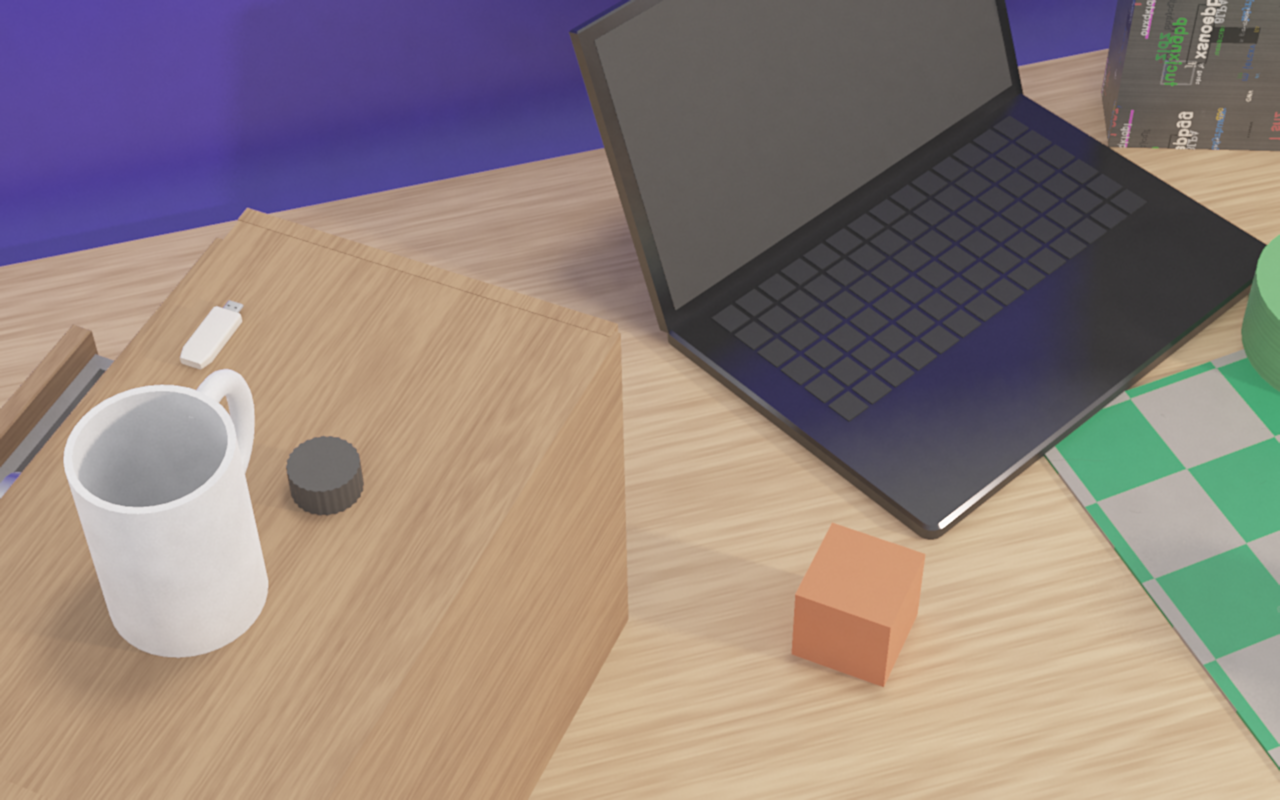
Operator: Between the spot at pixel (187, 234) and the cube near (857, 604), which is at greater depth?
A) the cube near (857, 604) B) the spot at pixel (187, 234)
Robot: B)
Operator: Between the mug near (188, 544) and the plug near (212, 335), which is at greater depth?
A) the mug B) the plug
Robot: B)
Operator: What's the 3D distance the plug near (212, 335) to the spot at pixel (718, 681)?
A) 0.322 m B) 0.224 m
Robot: A)
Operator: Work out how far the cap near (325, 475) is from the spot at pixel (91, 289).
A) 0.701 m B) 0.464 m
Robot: B)
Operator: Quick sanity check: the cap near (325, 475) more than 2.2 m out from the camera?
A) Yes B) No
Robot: B)
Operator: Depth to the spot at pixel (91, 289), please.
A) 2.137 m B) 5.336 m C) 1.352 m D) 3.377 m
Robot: C)
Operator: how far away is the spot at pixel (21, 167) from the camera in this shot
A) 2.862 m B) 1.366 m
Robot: B)
